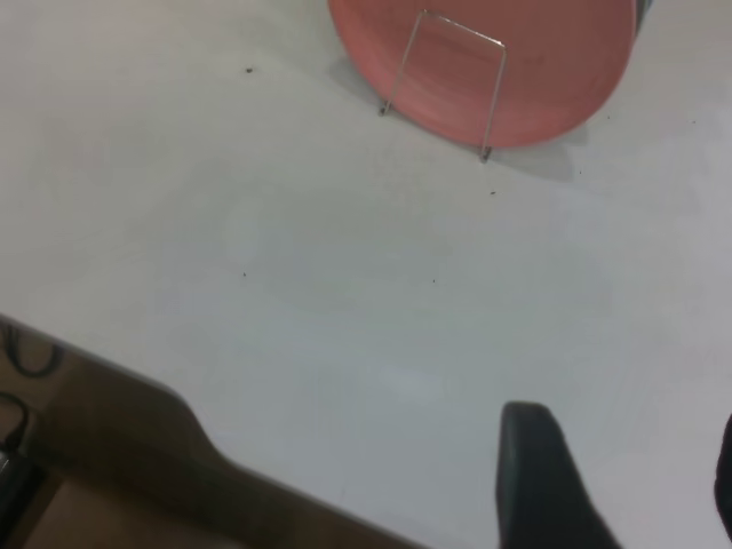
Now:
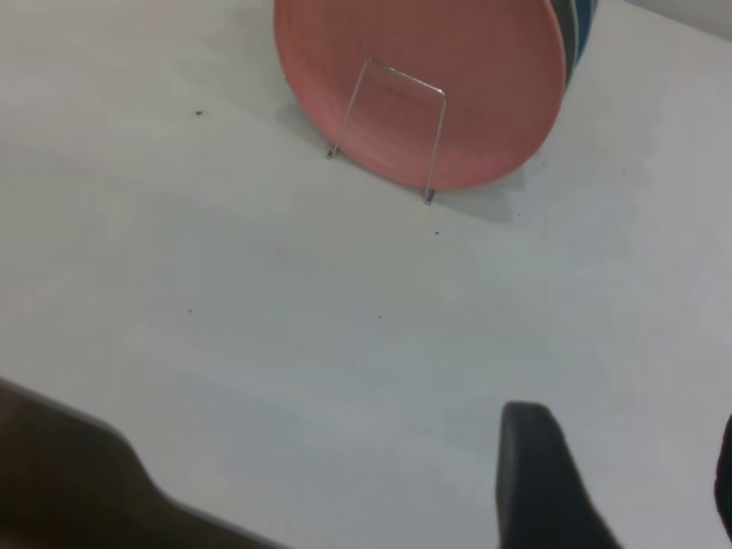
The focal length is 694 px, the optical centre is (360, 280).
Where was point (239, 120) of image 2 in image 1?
[290, 78]
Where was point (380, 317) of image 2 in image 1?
[434, 281]
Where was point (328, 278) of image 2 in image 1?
[382, 241]
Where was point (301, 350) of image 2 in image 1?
[355, 315]
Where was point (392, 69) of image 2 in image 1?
[449, 20]
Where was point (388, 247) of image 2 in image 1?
[443, 209]
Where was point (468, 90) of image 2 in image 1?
[529, 42]
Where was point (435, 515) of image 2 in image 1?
[490, 482]
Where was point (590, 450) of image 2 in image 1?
[652, 418]
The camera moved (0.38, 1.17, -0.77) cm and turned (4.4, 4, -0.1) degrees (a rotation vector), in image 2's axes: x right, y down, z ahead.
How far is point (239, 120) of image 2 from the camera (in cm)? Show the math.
In image 1: (290, 78)
Lens distortion: small
Without the rotation = (290, 78) rotated by (-4.4, -4, 0.1) degrees = (243, 133)
Parallax in y = 133 - 120 = 13 px
Pixels from centre = 133 - 280 = -147 px
Depth = (focal length * move down - pixels from centre * move ahead) / parallax = (694 * 1.17 - (-147) * (-0.77)) / 13 = (811.98 - 113.19) / 13 = 698.79 / 13 = 53.8 cm
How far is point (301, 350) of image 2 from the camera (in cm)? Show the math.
In image 1: (355, 315)
Lens distortion: small
Without the rotation = (355, 315) rotated by (-4.4, -4, 0.1) degrees = (306, 369)
Parallax in y = 369 - 350 = 19 px
Pixels from centre = 369 - 280 = 89 px
Depth = (focal length * move down - pixels from centre * move ahead) / parallax = (694 * 1.17 - 89 * (-0.77)) / 19 = (811.98 - (-68.53)) / 19 = 880.51 / 19 = 46.3 cm
